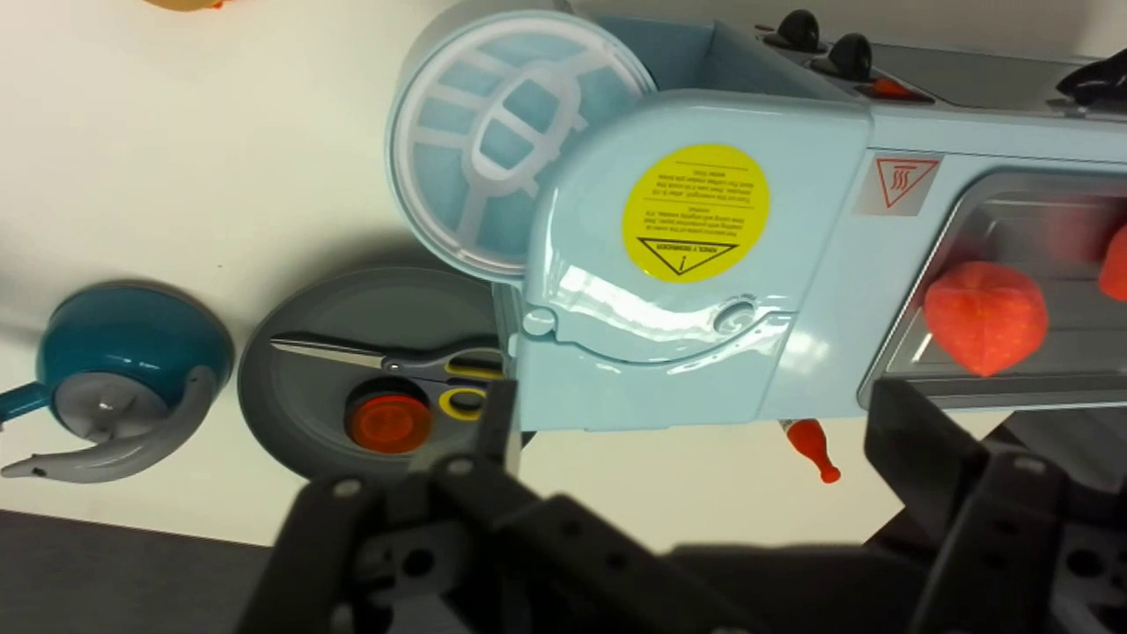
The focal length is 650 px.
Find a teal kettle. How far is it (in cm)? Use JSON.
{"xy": [135, 357], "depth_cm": 44.8}
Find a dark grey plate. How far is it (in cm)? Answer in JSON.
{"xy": [416, 309], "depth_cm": 51.8}
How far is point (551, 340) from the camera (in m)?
0.30
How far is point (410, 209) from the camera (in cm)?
27.5
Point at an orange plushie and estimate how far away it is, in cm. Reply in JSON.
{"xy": [983, 302], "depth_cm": 30.4}
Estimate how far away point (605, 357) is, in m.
0.32
